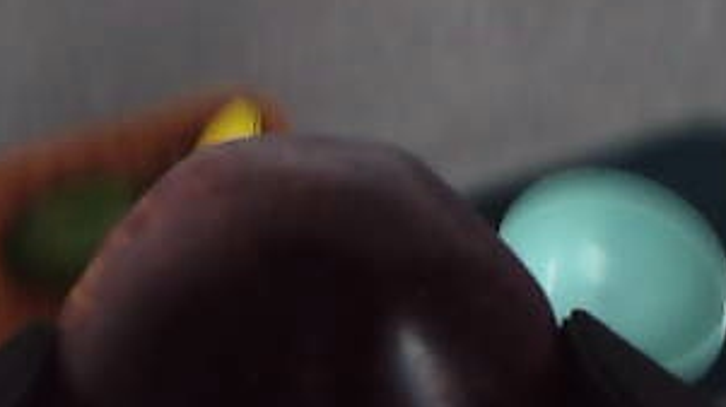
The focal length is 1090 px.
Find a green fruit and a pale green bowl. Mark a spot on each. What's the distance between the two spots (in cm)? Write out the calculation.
Green fruit: at (51, 239), depth ≈ 58.7 cm
Pale green bowl: at (616, 246), depth ≈ 61.7 cm
Offset across the image ≈ 31.1 cm
Depth offset = 61.7 - 58.7 = 3.0 cm
Total distance = √(offset across the image² + depth offset²) = √(31.1² + 3.0²) = 31.2 cm
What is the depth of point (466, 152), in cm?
68.7
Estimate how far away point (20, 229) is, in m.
0.596
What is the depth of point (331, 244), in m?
0.101
